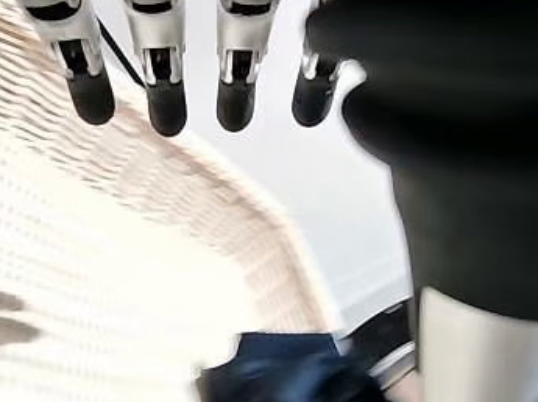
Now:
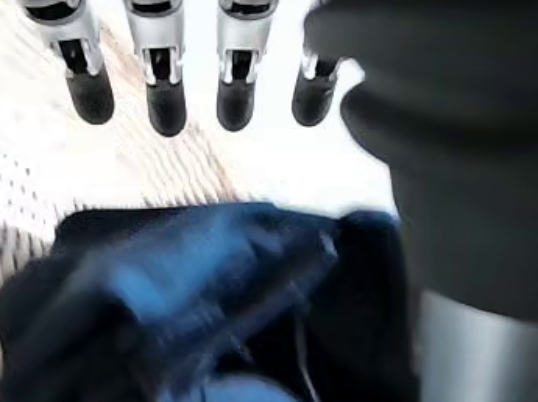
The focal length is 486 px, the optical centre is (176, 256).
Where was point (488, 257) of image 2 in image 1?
on the gripper
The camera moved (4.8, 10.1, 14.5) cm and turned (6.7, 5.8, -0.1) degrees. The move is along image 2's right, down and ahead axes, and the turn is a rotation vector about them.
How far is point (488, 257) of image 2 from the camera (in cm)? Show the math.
In image 1: it moves with the camera, so can't triangulate
Depth by eye ~ 6.0 cm
